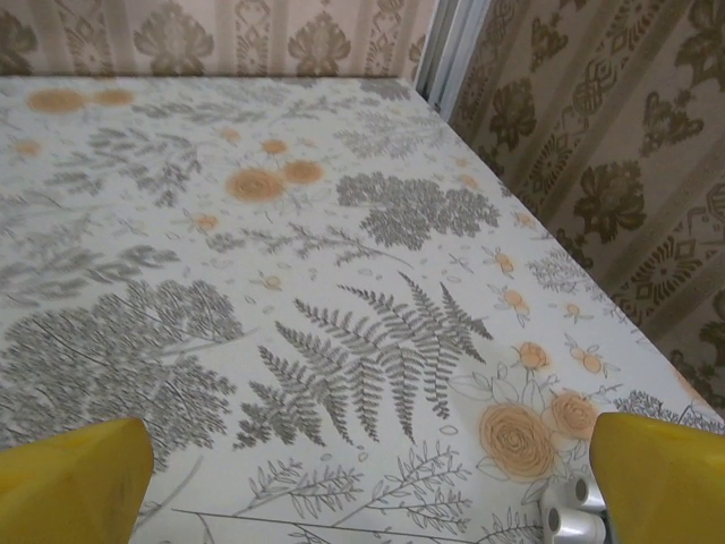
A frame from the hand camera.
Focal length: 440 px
depth of the point at 145,347

21.9 centimeters.

depth of the point at 221,311

24.3 centimeters.

depth of the point at 296,90

43.9 centimeters.

depth of the point at 51,387

19.7 centimeters.

depth of the point at 657,138

32.2 centimeters.

depth of the point at 329,234

30.3 centimeters.

Guess how far the point at 71,404 is from the lens.

19.4 centimeters.

How far off is the point at 71,404 from the point at 51,387?

1.4 centimeters.

